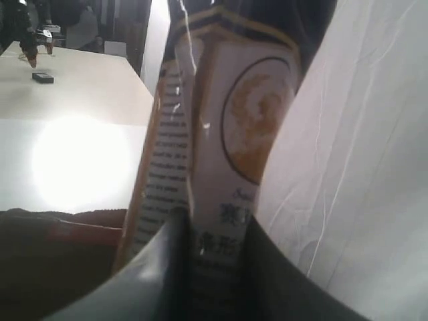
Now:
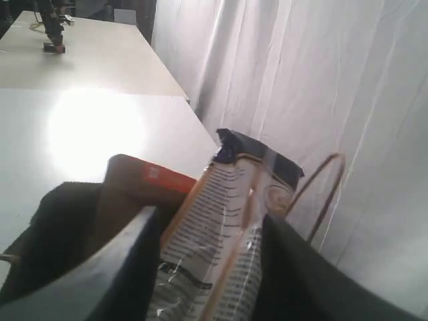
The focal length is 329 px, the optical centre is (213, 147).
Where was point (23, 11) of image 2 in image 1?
[13, 42]
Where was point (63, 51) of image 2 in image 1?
[52, 82]
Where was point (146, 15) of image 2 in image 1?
[135, 48]
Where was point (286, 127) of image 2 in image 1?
[271, 159]
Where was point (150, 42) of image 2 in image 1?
[139, 73]
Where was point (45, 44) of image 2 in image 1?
[34, 74]
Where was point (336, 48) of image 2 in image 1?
[317, 86]
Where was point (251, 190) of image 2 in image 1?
hidden
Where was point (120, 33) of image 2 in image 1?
[110, 64]
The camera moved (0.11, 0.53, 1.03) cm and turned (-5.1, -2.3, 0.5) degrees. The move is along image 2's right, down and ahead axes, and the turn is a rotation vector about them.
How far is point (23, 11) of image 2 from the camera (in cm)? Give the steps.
In image 1: (13, 42)
Lens distortion: small
Corrected for the turn = (13, 42) rotated by (5.1, 2.3, -0.5) degrees = (24, 13)
Shift in y = 13 − 11 = 2 px, too small to triangulate
Depth ≈ 214.4 cm
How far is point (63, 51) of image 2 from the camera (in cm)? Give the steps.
In image 1: (52, 82)
Lens distortion: small
Corrected for the turn = (52, 82) rotated by (5.1, 2.3, -0.5) degrees = (64, 54)
Shift in y = 54 − 51 = 3 px, too small to triangulate
Depth ≈ 148.8 cm
